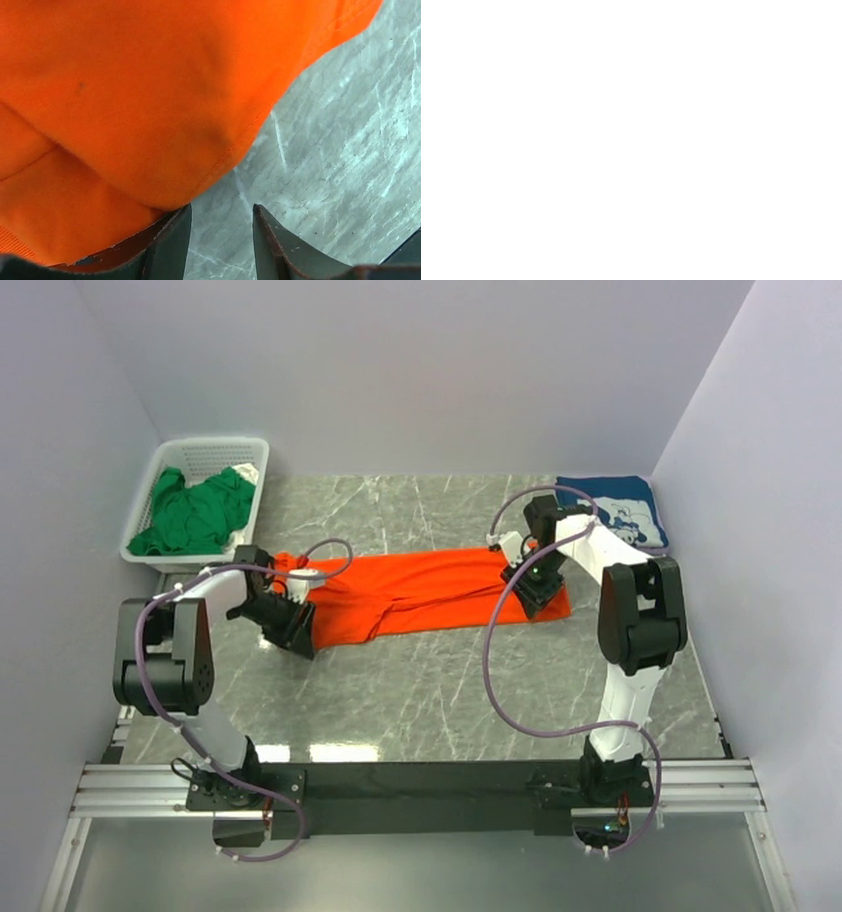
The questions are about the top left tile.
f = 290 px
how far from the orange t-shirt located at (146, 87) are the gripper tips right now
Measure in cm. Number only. 7.2
